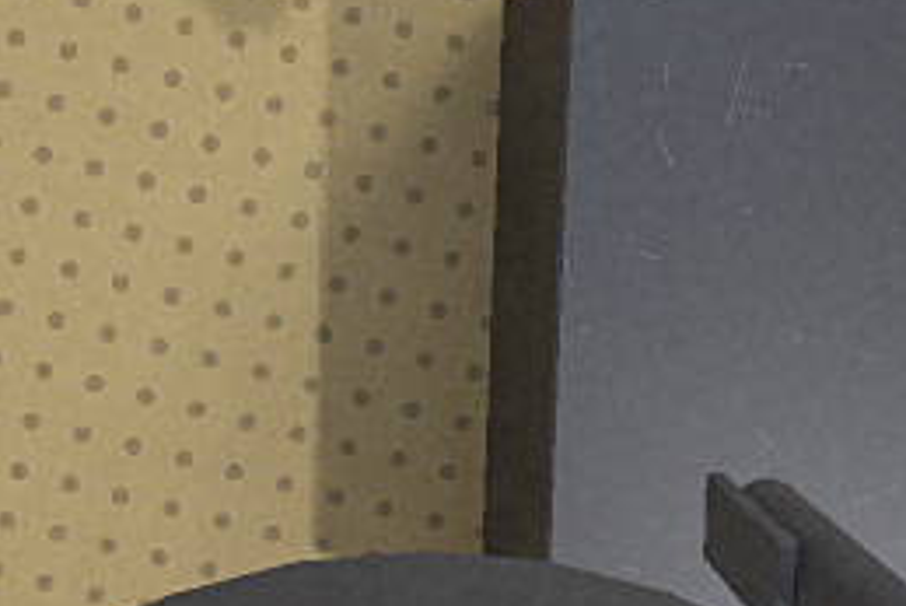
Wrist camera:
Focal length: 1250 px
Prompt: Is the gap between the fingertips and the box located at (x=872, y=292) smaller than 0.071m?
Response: No

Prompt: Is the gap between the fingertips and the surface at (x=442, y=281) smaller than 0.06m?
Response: No

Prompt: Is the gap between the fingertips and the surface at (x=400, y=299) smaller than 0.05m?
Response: No

